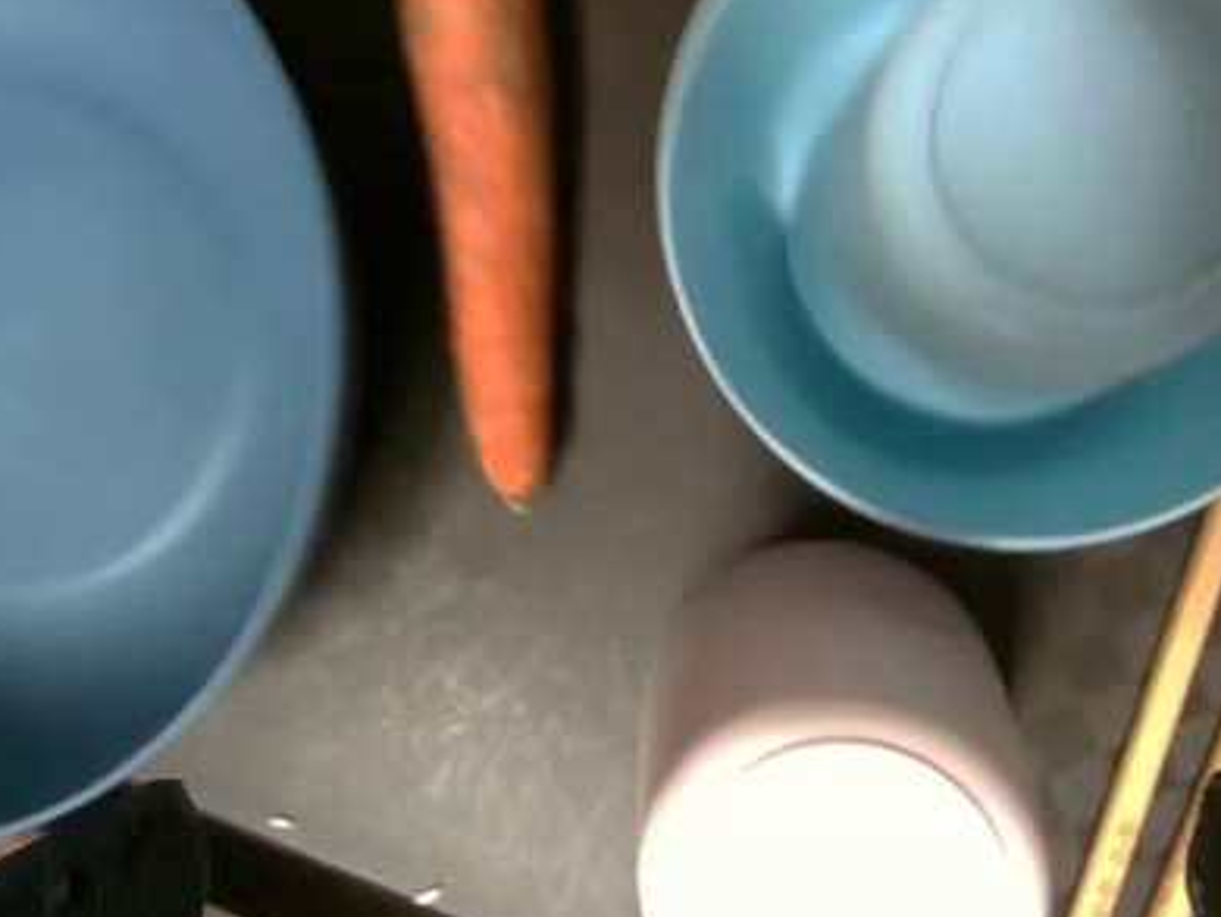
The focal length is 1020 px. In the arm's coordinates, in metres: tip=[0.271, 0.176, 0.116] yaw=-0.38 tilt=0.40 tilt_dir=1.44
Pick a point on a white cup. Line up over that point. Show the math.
White cup: at (846, 874)
Going straight down, the gripper lands at: (707, 729)
Error right in the picture ≈ 0.019 m
Error up in the picture ≈ -0.018 m
Picture right, in the arm's axes = (cos(yaw), sin(yaw)) = (cos(-0.38), sin(-0.38)) = (0.929, -0.371)
Picture up, in the arm's axes = (-sin(yaw), cos(yaw)) = (0.371, 0.929)
Move = error right × picture right + error up × picture up = 0.019 × (0.929, -0.371) + (-0.018) × (0.371, 0.929) = (0.011, -0.024) m
Goal = tip + move = (0.271, 0.176) + (0.011, -0.024) = (0.282, 0.152) m
Length of the move = √(0.011² + (-0.024)²) = 0.026 m
Lined up already (within 0.02 m)? 0.026 ≥ 0.02, so no
